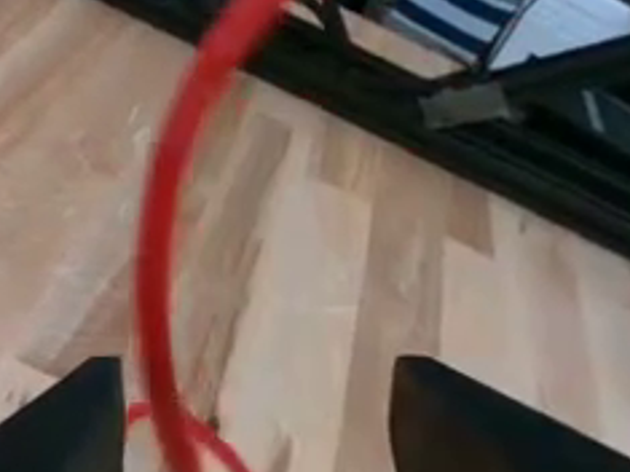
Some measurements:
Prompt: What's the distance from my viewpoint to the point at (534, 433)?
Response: 84 mm.

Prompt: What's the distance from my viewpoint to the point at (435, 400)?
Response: 92 mm.

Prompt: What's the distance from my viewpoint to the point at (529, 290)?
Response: 517 mm.

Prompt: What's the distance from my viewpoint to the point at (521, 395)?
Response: 436 mm.

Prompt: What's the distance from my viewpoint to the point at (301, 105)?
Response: 562 mm.

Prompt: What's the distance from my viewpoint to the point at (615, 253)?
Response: 604 mm.

